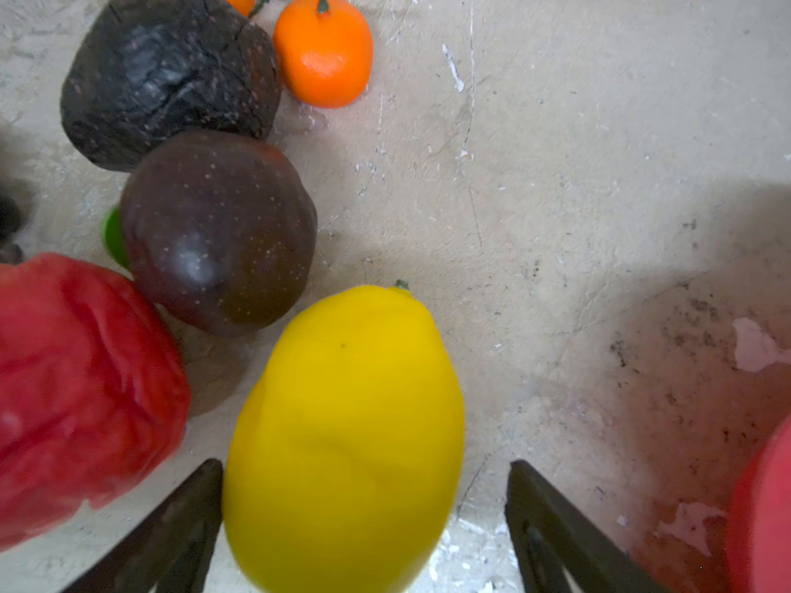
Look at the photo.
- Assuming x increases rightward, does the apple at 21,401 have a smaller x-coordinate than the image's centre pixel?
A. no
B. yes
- B
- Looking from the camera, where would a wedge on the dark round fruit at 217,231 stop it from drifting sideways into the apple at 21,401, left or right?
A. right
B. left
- B
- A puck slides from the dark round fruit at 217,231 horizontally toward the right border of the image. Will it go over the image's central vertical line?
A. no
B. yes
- B
